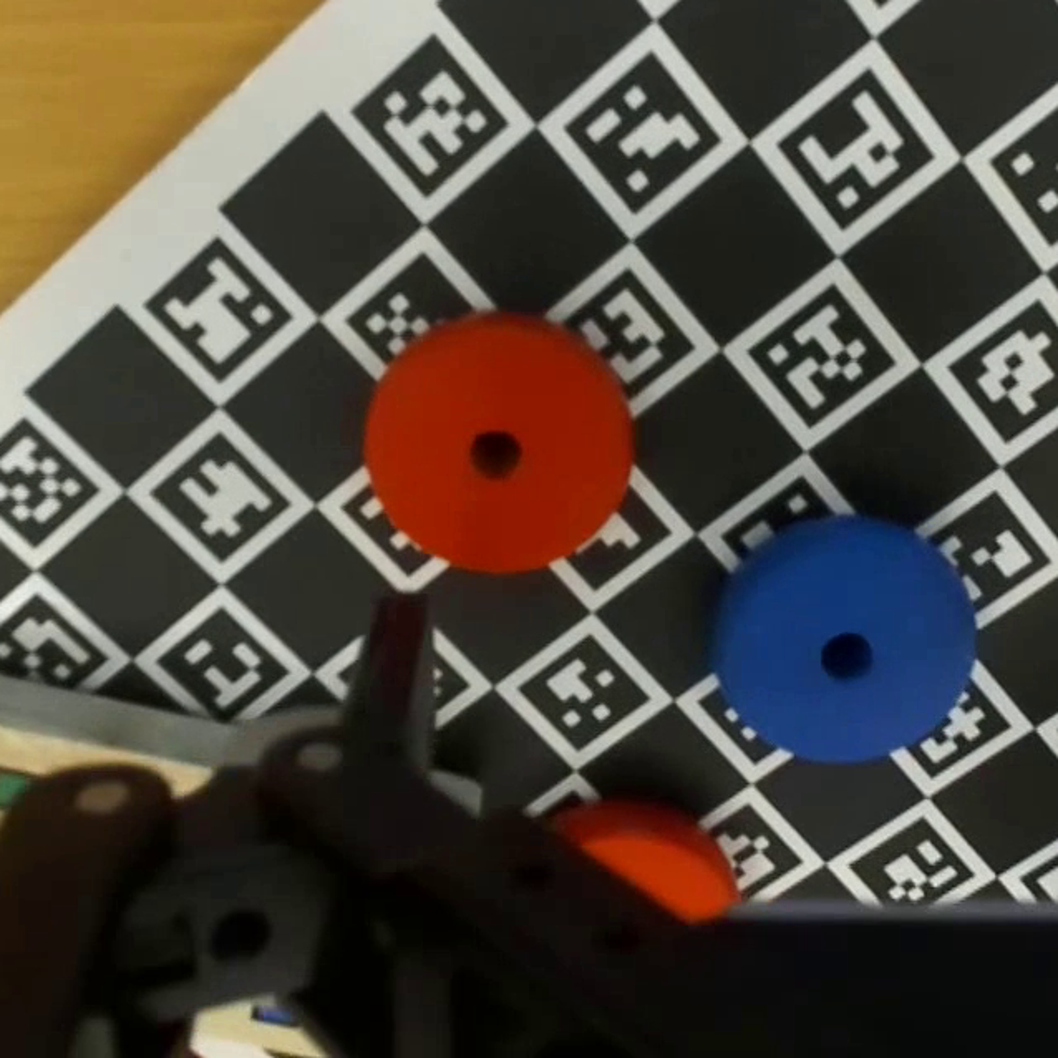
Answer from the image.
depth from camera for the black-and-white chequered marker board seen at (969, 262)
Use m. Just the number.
0.165
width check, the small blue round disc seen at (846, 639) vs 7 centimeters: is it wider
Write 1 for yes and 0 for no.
0
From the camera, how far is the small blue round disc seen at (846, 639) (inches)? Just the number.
7.1
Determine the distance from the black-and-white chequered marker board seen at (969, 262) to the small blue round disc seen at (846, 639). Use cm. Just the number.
5.7
